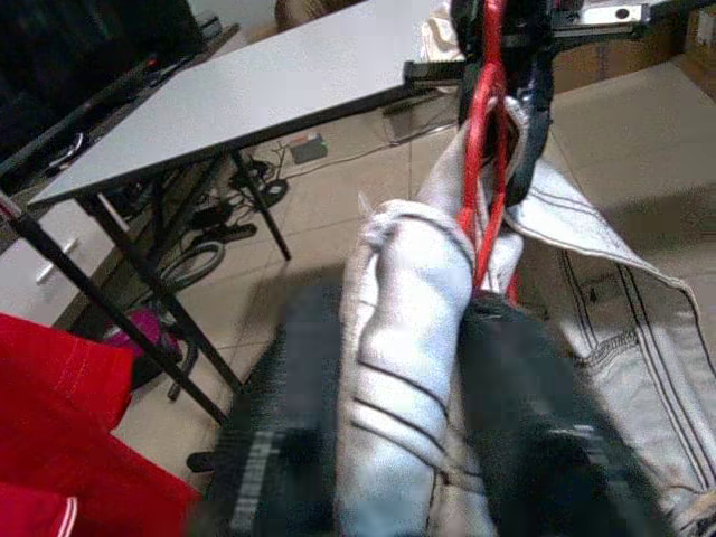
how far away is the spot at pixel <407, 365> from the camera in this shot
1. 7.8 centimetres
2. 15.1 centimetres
1
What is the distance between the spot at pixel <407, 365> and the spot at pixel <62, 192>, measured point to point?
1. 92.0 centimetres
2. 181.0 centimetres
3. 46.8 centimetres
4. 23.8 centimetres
1
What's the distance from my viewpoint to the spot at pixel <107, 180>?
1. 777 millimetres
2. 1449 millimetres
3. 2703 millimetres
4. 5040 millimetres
1
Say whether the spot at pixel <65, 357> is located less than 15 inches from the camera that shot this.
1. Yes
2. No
2
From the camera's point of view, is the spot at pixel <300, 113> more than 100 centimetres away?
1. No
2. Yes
1
